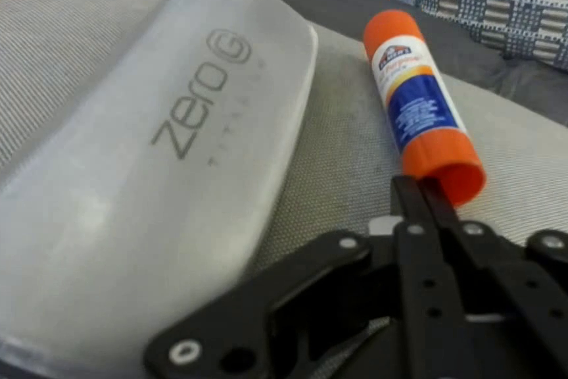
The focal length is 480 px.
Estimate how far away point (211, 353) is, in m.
0.085
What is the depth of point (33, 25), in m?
0.207
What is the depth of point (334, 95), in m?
0.214
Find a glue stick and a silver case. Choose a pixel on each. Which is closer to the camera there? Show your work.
Glue stick: pixel (419, 101), depth ≈ 18.3 cm
Silver case: pixel (135, 181), depth ≈ 11.6 cm
Compare the depths: 11.6 < 18.3
Closer to the camera: silver case
